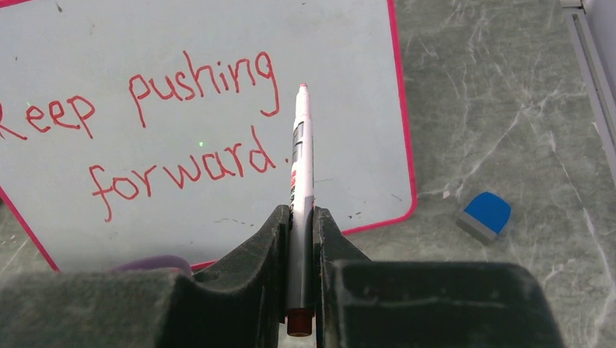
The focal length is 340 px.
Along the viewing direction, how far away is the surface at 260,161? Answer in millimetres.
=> Roughly 347 mm from the viewpoint.
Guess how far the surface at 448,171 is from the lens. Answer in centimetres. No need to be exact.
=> 43 cm or so.
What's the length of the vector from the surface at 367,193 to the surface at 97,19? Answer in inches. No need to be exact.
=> That's roughly 12 in.
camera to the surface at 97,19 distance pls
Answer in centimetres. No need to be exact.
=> Around 29 cm.
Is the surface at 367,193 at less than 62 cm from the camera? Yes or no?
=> Yes
